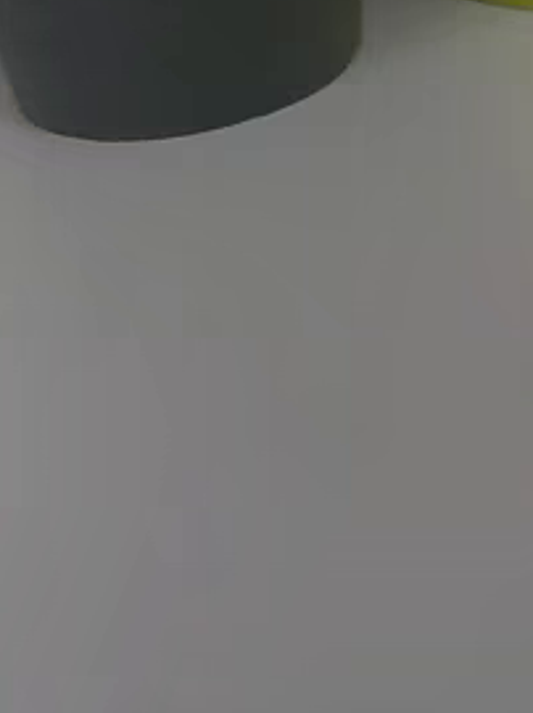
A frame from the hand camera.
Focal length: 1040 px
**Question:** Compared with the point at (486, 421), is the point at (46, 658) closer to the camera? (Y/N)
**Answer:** Y

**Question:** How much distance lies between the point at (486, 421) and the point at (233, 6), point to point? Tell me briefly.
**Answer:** Around 21.1 cm, point to point.

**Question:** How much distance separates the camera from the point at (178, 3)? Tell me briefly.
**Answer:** 39.8 cm.

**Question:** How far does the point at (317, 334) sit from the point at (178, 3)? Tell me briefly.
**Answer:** 16.0 cm

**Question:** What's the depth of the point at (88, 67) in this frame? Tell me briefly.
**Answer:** 41.6 cm, roughly.

